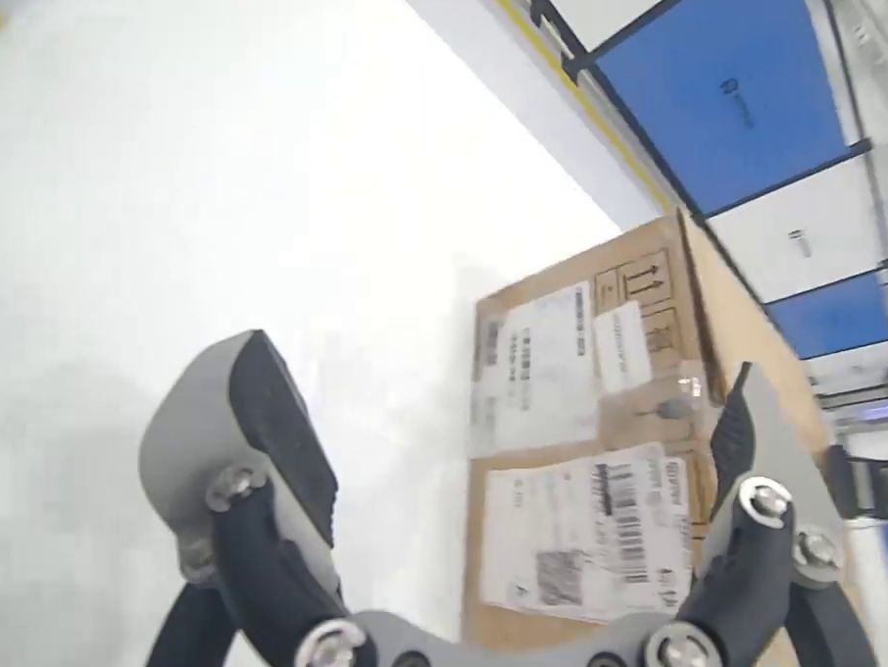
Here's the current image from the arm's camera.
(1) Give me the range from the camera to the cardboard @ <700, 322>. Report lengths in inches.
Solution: 9.4 in
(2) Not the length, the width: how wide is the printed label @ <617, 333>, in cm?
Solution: 2.6 cm
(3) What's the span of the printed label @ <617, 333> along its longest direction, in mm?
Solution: 46 mm
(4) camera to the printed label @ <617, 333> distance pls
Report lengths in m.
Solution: 0.260 m
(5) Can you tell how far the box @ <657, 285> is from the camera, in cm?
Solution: 25.2 cm
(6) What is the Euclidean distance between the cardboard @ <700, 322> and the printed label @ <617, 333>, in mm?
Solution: 43 mm
